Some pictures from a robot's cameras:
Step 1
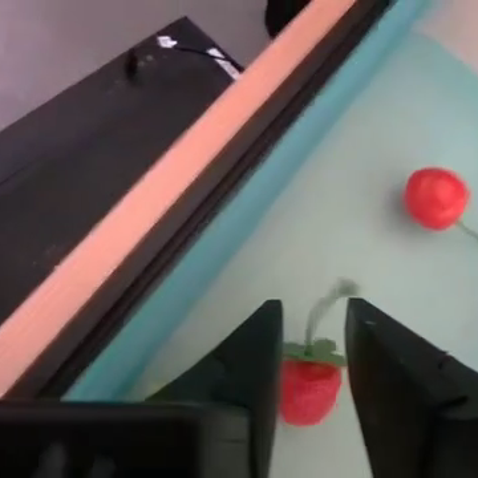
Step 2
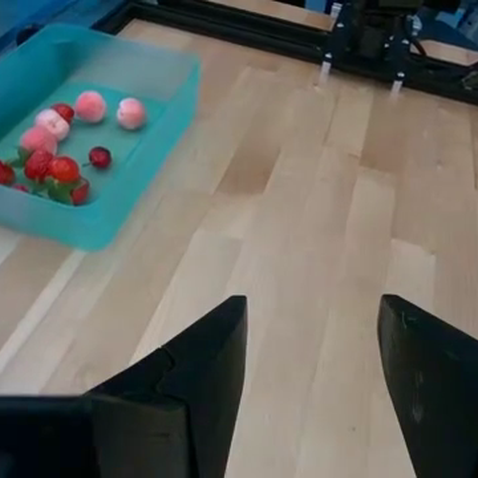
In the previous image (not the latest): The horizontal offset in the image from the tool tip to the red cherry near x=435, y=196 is 5.3 cm to the right.
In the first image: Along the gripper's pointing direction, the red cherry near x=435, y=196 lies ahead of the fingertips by 6.9 cm.
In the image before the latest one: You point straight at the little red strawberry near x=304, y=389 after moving 0.1 cm to the left and 3.8 cm down.
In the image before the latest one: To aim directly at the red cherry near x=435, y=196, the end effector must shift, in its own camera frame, up.
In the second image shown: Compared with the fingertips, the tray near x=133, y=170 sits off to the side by 14.1 cm to the left.
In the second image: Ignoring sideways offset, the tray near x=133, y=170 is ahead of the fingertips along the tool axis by 29.3 cm.
